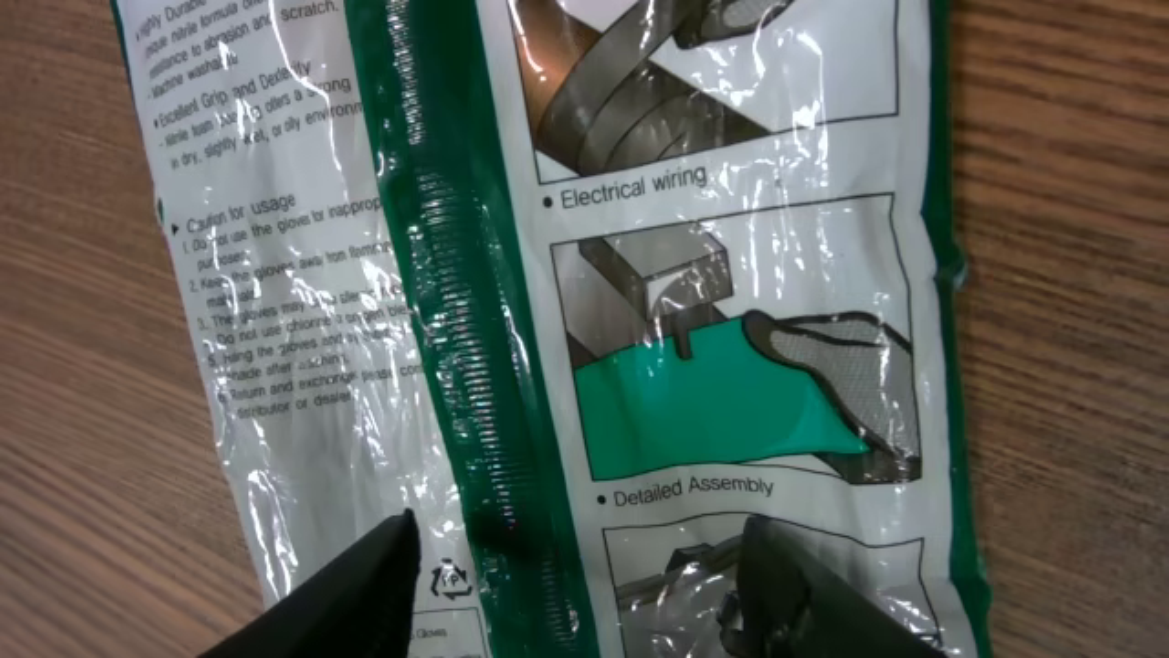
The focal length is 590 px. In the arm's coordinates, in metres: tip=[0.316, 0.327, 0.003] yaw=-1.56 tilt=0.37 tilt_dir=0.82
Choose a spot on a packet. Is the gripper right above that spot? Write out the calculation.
Packet: at (618, 185)
Going straight down, the gripper lands at: (583, 533)
Gap right in the picture ≈ 0.005 m
Gap up in the picture ≈ 0.056 m
Picture right, in the arm's axes = (cos(yaw), sin(yaw)) = (cos(-1.56), sin(-1.56)) = (0.011, -1.000)
Picture up, in the arm's axes = (-sin(yaw), cos(yaw)) = (1.000, 0.011)
Move = gap right * picture right + gap up * picture up = 0.005 * (0.011, -1.000) + 0.056 * (1.000, 0.011) = (0.056, -0.004) m
Target = tip + move = (0.316, 0.327) + (0.056, -0.004) = (0.372, 0.323) m
Distance to move = sqrt(0.056^2 + (-0.004)^2) = 0.056 m
Lined up (within 0.02 m)? 0.056 >= 0.02, so no
